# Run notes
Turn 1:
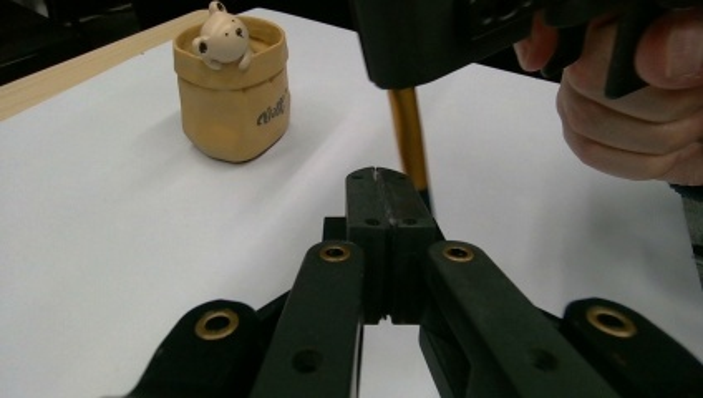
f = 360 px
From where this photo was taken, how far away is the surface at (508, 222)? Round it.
Looks like 10 inches.
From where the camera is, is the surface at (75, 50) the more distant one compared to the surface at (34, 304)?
Yes.
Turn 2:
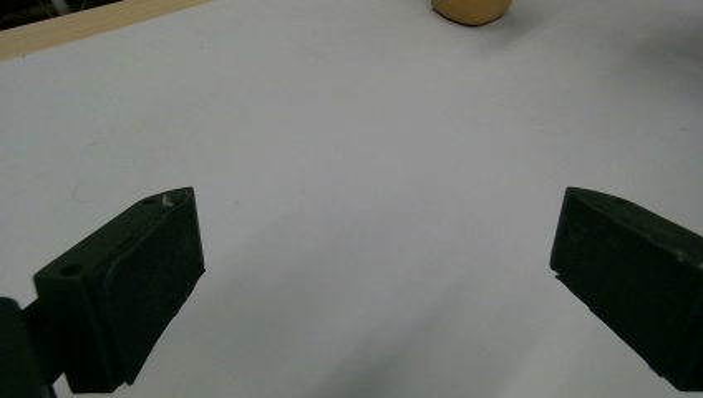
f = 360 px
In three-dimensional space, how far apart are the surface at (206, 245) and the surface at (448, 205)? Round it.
Approximately 5 inches.
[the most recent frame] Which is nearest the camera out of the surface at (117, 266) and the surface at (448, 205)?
The surface at (117, 266).
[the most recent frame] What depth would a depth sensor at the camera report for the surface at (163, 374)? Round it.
6 inches or so.
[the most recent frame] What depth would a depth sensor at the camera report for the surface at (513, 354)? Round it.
The depth is 6 inches.
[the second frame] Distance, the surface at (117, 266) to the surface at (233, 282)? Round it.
My estimate is 4 inches.
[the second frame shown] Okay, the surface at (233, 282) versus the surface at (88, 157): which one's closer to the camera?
The surface at (233, 282) is closer.
